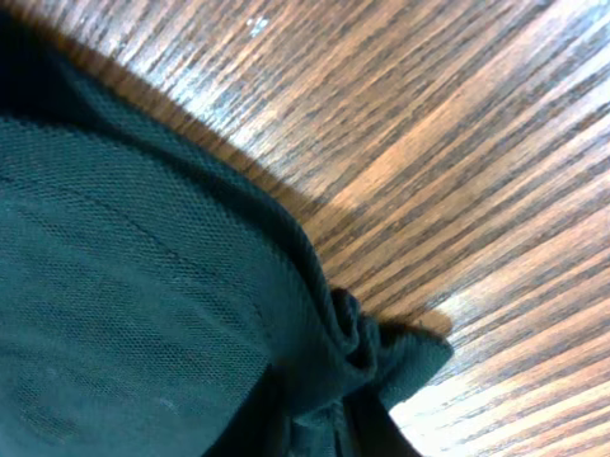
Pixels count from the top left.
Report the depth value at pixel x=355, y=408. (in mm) 68
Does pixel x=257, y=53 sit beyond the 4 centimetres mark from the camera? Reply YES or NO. YES.
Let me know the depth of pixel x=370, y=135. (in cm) 6.5
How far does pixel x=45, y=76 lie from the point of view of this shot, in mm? 64
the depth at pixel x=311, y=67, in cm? 6.0
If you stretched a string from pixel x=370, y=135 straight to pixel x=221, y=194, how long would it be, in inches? 1.1
